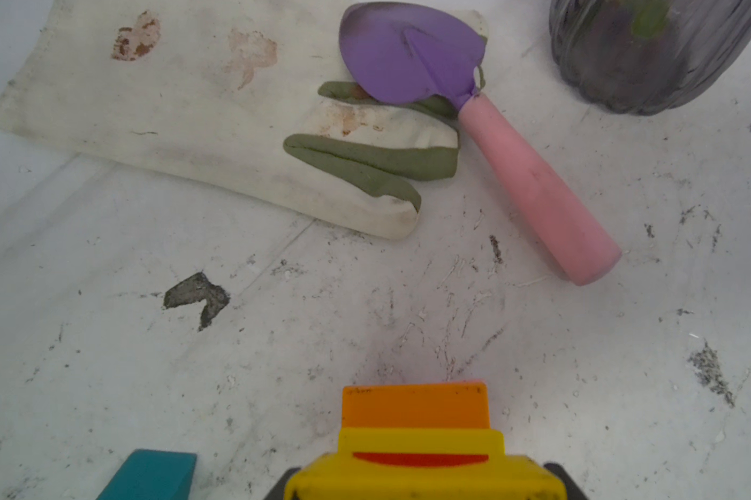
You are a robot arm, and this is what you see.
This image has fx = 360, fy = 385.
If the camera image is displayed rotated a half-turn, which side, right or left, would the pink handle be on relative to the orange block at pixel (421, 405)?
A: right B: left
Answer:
B
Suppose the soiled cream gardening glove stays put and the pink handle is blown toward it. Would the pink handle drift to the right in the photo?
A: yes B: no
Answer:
B
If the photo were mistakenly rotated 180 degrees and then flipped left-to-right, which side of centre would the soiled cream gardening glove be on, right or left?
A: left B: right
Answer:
A
